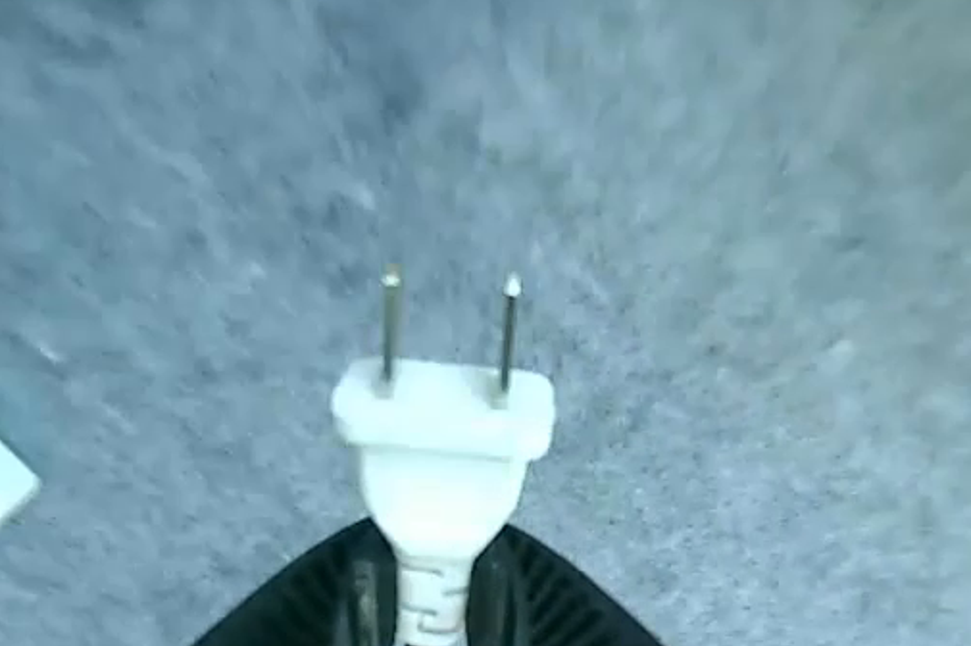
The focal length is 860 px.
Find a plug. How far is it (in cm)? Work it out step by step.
Position in the image: (439, 429)
Edge pixels: (360, 475), (554, 419)
Span in pixels = √((554 - 360)² + (475 - 419)²) = 202 px
Real span ≈ 2.8 cm
Depth = focal length · real span / span in pixels = 860 · 2.8 / 202 = 11.9 cm
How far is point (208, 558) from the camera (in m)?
0.225
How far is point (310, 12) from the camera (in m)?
0.173
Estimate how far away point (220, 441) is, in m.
0.212
